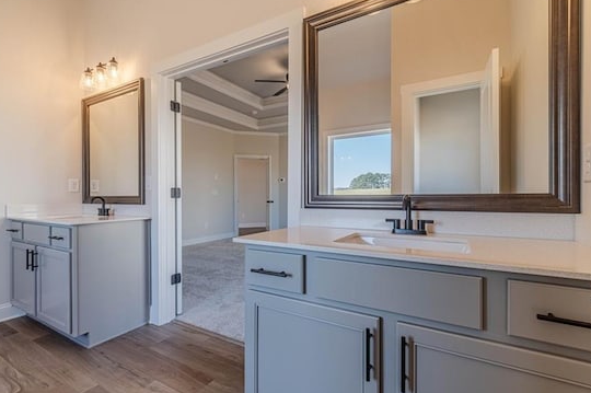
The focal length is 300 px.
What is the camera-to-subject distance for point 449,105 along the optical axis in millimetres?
1387

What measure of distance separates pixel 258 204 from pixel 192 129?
2.80 metres

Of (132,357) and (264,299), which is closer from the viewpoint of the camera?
(264,299)

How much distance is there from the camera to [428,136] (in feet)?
4.76

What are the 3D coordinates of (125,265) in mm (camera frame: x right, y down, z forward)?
(-1306, 531, 2295)

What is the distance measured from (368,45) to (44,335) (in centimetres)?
302

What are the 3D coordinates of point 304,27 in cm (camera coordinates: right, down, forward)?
(6, -97, 170)

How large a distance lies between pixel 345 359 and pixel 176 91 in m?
2.41

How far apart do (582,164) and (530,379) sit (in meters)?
0.80

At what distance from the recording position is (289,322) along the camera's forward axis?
3.77 ft

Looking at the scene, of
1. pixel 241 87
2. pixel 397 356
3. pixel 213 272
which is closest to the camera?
pixel 397 356

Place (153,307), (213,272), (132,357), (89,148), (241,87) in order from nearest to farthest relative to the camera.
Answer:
(132,357), (153,307), (89,148), (213,272), (241,87)

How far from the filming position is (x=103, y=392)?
1.58m

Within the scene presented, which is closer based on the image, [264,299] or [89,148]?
[264,299]

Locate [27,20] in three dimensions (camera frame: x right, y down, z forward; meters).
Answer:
(-2.39, -1.57, 2.70)

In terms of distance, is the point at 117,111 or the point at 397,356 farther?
the point at 117,111

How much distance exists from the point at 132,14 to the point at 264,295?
2803 mm

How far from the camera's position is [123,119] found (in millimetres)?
2698

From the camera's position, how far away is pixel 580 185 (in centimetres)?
108

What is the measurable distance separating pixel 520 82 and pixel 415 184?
59 centimetres

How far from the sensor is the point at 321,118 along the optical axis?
168 cm

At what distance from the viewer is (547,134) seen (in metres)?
1.14

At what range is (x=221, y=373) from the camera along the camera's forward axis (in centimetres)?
174
